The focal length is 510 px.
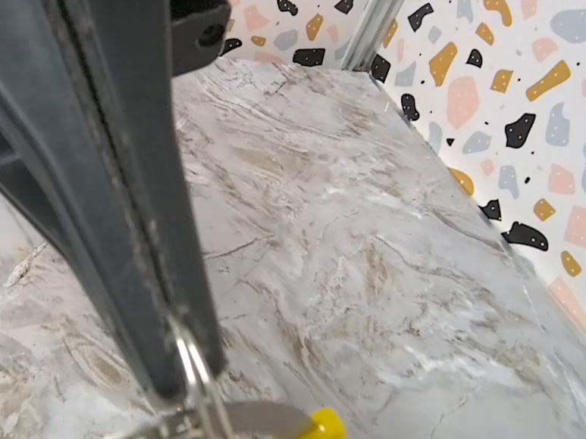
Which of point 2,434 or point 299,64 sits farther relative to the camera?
point 299,64

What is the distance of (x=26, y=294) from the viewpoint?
0.35m

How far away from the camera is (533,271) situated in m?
0.67

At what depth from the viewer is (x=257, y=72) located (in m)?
0.74

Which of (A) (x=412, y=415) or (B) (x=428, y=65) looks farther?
(B) (x=428, y=65)

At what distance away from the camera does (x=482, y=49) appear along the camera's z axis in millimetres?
734

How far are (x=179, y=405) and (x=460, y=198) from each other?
26.20 inches

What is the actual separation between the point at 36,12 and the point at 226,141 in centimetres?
53.6

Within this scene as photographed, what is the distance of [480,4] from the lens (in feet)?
2.42

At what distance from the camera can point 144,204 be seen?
66 millimetres

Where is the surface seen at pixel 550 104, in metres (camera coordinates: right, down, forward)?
(0.275, -0.121, 0.664)

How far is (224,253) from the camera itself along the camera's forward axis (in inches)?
18.41

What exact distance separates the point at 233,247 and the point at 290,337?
0.10 meters

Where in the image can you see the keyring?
[219, 424]

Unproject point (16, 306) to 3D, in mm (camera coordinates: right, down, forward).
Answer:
(-204, 61, 341)

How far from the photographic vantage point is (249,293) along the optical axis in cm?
44.8

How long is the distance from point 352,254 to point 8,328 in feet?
1.10

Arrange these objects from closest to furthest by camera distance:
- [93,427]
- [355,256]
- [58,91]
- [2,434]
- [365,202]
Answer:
1. [58,91]
2. [2,434]
3. [93,427]
4. [355,256]
5. [365,202]
